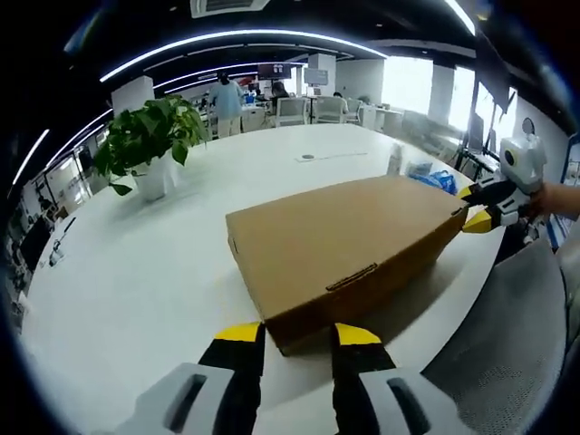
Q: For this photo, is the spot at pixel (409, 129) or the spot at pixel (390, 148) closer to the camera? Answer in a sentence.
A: Of the spot at pixel (409, 129) and the spot at pixel (390, 148), nearest the camera position is the spot at pixel (390, 148).
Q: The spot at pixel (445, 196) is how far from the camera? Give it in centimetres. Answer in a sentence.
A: Seen from the camera, the spot at pixel (445, 196) lies at a depth of 19.9 cm.
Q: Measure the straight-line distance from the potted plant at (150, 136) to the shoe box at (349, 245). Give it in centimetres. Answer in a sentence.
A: The distance separating the potted plant at (150, 136) and the shoe box at (349, 245) is roughly 48.4 cm.
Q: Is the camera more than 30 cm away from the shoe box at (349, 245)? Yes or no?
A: no
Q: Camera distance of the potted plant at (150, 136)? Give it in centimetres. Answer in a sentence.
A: The distance between the camera and the potted plant at (150, 136) comes out to 30.2 cm.
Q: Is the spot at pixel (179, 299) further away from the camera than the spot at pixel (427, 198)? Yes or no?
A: yes
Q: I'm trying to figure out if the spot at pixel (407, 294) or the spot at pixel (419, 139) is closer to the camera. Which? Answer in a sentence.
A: Of the spot at pixel (407, 294) and the spot at pixel (419, 139), nearest the camera position is the spot at pixel (407, 294).
